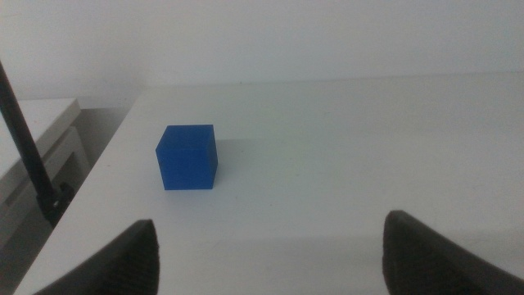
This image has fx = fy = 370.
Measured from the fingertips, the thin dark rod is 391 mm away.
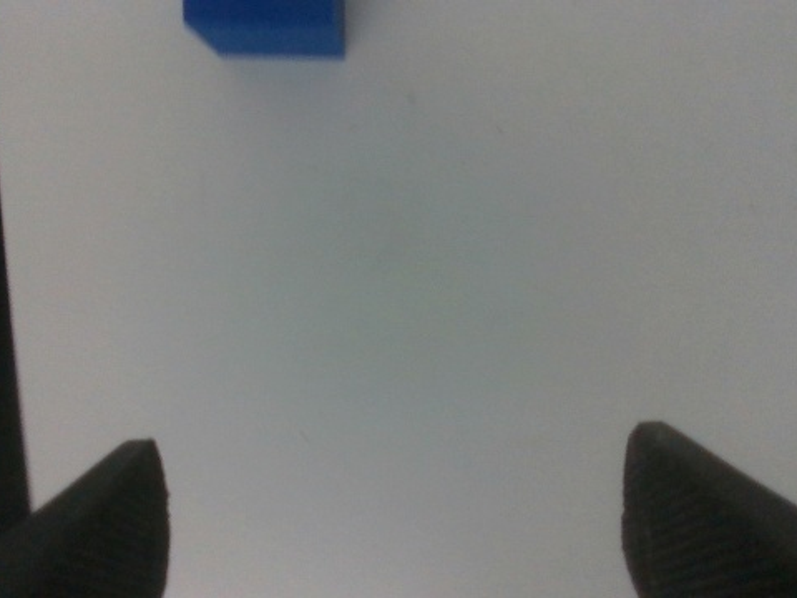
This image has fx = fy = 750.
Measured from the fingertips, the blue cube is 175 mm away.
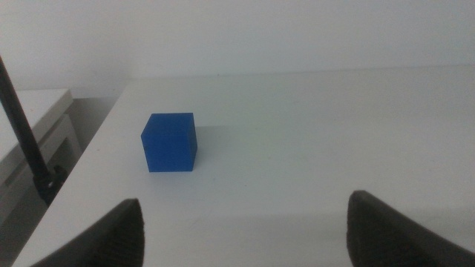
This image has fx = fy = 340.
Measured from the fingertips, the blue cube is 259 mm away.
